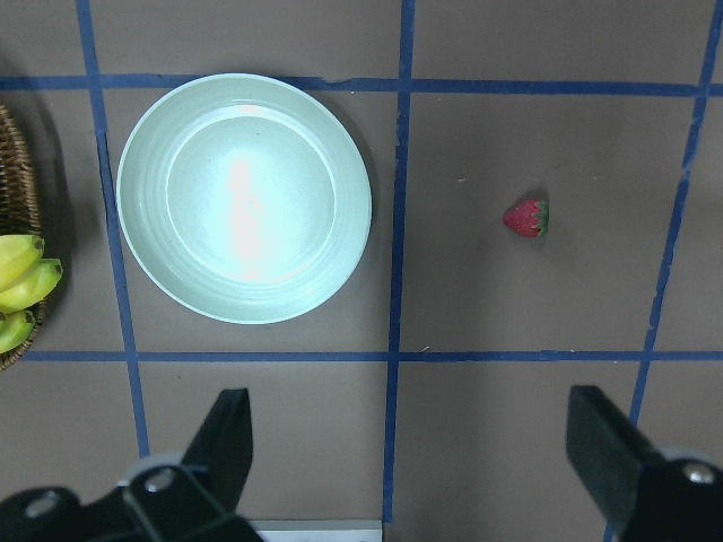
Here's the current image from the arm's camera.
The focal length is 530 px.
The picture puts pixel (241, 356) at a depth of 48.4 centimeters.
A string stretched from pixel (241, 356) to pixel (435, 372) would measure 18.0 centimeters.
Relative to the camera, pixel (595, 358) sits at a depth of 49.7 centimeters.
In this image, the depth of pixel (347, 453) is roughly 52.3 centimeters.
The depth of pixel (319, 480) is 53.3 centimeters.
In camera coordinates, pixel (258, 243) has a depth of 44.2 centimeters.
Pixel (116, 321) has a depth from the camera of 46.8 centimeters.
